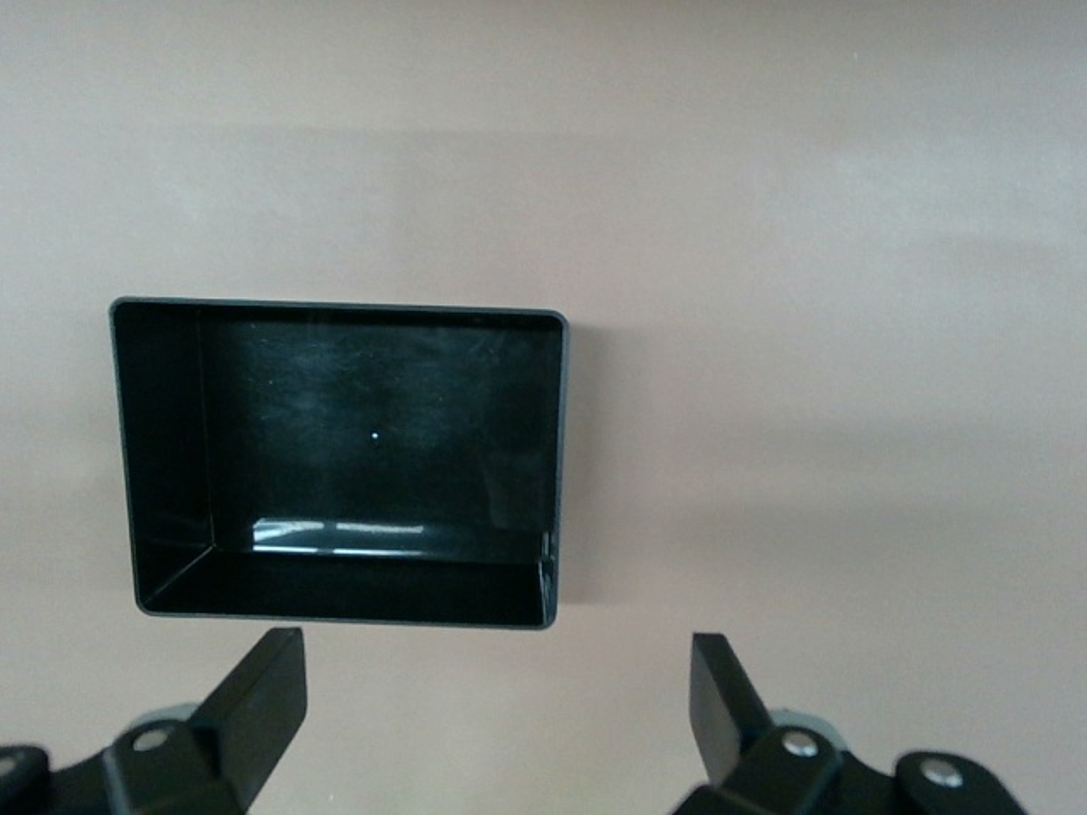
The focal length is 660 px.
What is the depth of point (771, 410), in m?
0.563
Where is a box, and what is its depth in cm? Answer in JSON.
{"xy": [337, 462], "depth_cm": 56.6}
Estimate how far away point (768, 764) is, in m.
0.100
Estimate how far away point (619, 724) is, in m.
0.612
